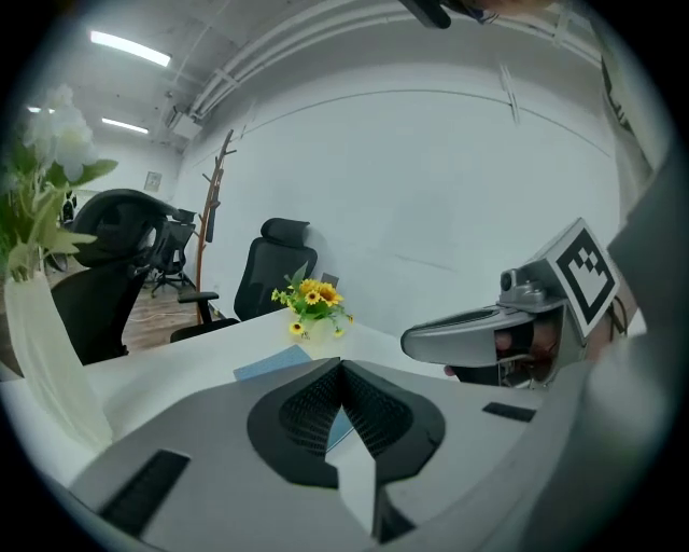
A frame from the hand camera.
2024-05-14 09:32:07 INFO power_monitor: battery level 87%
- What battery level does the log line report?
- The log line reports a battery level of 87%.
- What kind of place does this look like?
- It looks like an office with a white table, black office chairs and white walls.
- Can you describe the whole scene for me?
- A gripper with dark ridged fingers reaches over a white table that holds a flat blue item and a bunch of yellow flowers. White flowers in a tall pale vase stand on the left, and another gripper with a black and white marker is on the right. Black office chairs and a wooden coat stand are in the background.
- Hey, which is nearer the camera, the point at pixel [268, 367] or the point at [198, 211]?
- the point at pixel [268, 367]
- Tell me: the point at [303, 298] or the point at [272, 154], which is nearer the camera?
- the point at [303, 298]
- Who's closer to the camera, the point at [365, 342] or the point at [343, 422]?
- the point at [343, 422]
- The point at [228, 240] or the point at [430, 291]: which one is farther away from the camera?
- the point at [228, 240]
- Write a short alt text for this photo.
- Fisheye view past a gripper's jaws toward a white table with flowers, with black office chairs behind it.
